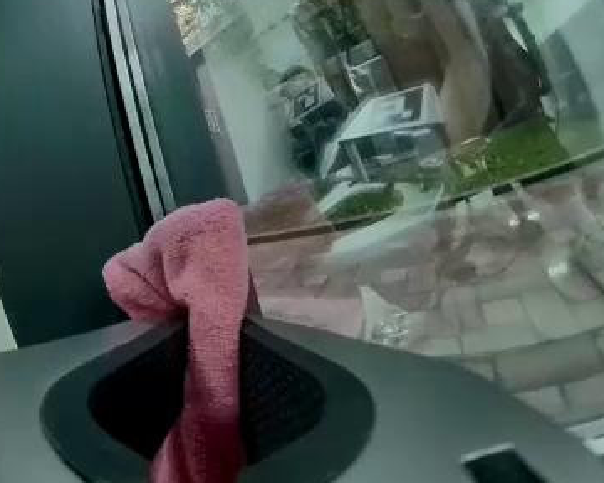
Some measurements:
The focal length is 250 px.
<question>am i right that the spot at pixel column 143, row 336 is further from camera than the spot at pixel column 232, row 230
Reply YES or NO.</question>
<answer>NO</answer>
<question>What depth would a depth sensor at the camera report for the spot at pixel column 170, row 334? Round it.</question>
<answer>8 cm from the camera.</answer>
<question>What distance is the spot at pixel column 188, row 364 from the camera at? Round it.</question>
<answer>Roughly 10 cm.</answer>
